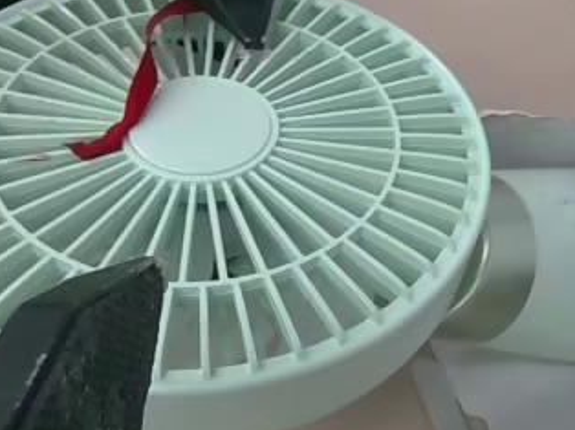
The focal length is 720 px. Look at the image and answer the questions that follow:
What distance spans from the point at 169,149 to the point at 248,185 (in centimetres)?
2.3

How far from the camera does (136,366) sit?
0.090m

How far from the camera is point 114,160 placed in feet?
0.596

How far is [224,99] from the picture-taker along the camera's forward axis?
198 millimetres

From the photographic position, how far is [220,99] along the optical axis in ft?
0.649

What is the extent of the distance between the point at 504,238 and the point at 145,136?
0.386 feet

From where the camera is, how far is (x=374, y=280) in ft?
0.526

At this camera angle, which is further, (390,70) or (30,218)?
(390,70)

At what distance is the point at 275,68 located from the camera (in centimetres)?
21.0

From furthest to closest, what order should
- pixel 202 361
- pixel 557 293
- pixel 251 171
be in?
1. pixel 557 293
2. pixel 251 171
3. pixel 202 361

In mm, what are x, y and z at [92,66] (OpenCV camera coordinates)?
(-53, -41, 201)

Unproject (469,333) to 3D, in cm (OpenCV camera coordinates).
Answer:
(6.4, 4.2, 24.7)

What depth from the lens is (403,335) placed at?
0.157m

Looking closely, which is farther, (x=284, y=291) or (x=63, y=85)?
(x=63, y=85)

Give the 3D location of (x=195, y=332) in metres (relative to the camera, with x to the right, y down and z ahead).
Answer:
(-0.019, 0.024, 0.150)

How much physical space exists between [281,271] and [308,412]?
3.1 centimetres

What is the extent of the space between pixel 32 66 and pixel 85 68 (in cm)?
1.4

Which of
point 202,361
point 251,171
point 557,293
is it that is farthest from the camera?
point 557,293

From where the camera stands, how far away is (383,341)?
0.152 meters

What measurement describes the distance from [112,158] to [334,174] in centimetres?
5.5

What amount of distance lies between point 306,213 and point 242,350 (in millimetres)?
39

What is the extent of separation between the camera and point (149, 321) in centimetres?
9.6

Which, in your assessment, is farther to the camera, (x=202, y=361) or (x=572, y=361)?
(x=572, y=361)
